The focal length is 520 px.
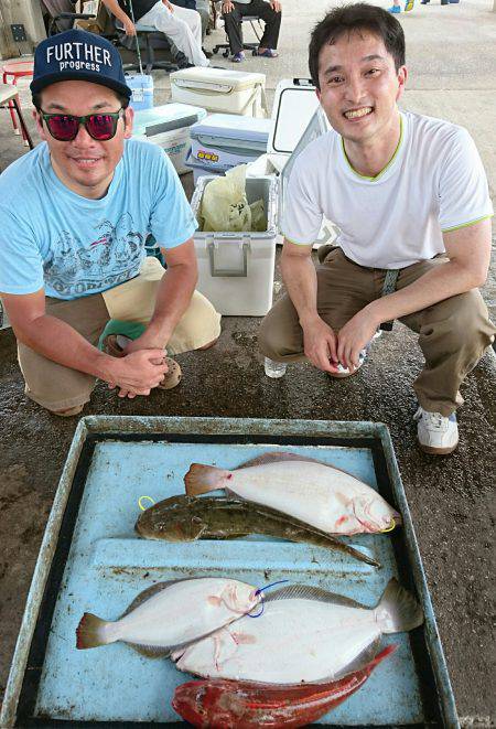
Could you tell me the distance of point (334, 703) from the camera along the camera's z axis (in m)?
1.16

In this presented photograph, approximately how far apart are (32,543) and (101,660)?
79 cm

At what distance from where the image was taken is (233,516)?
1.51 metres

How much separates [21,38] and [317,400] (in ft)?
30.6

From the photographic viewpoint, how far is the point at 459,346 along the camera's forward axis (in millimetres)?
2008

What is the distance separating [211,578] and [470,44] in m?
10.6

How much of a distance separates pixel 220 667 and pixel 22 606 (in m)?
0.88

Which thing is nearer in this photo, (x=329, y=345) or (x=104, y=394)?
(x=329, y=345)

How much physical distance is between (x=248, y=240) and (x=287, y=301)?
47 cm

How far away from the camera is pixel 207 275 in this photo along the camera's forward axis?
2.82 m

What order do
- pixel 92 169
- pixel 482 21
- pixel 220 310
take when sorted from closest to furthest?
1. pixel 92 169
2. pixel 220 310
3. pixel 482 21

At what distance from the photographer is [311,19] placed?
38.1ft

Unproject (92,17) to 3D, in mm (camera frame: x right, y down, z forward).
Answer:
(-2190, -4874, 7262)

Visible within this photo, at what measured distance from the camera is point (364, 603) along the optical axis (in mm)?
1355

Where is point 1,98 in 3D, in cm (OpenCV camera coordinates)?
(-191, -206, 402)

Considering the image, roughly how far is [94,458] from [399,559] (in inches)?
39.2

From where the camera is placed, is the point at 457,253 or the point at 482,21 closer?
the point at 457,253

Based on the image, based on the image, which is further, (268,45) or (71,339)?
(268,45)

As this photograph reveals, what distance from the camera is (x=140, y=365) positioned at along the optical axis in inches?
74.8

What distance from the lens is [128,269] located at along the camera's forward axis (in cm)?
230

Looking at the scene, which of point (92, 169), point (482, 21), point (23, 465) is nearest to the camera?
point (92, 169)

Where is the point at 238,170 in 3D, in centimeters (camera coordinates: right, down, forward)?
(-5, -109, 292)

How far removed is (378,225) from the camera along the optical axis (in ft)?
6.97
